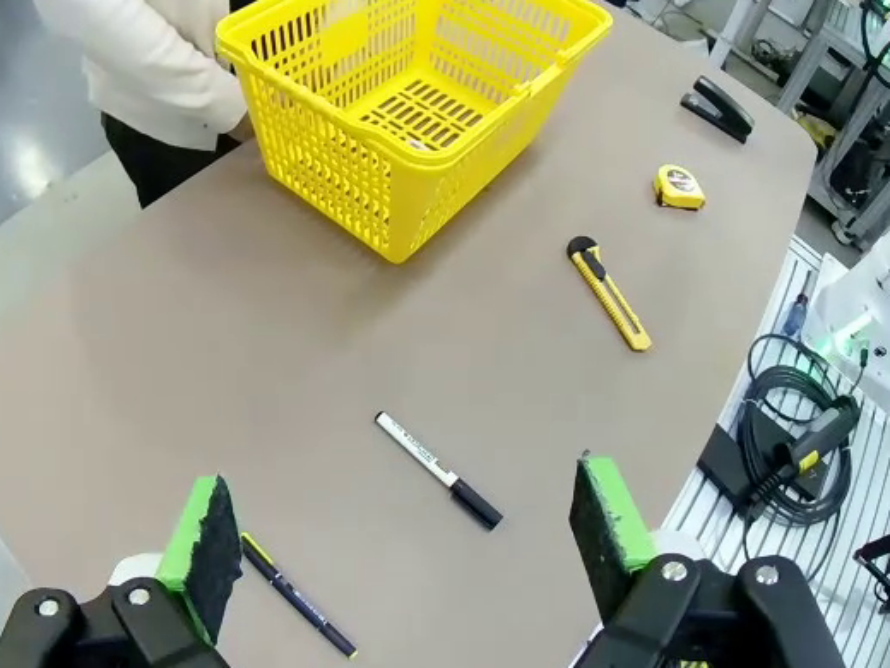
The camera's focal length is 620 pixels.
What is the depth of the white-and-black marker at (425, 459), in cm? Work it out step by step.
Real size ≈ 13.6 cm
Opposite edges: (376, 416), (496, 523)
Size in the image = √((496 - 376)² + (523 - 416)²) = 161 px
Depth = focal length · real size / size in the image = 620 · 13.6 / 161 = 52.4 cm
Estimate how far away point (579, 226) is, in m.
0.674
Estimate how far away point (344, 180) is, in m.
0.548
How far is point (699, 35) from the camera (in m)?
2.851
